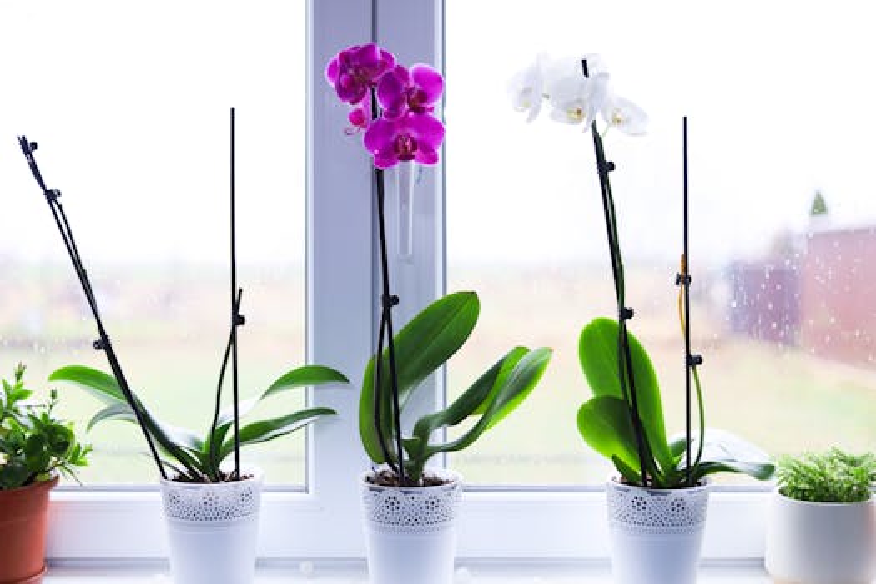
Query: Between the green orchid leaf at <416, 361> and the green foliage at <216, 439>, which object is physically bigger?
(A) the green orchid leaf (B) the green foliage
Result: (B)
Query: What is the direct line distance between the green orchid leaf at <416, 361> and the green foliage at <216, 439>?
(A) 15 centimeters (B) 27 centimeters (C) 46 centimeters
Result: (B)
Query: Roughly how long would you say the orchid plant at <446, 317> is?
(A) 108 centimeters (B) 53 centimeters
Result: (B)
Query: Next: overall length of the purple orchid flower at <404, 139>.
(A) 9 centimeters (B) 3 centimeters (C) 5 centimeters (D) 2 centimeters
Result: (A)
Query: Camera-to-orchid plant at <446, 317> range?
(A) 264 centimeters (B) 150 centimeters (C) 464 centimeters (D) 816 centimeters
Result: (B)
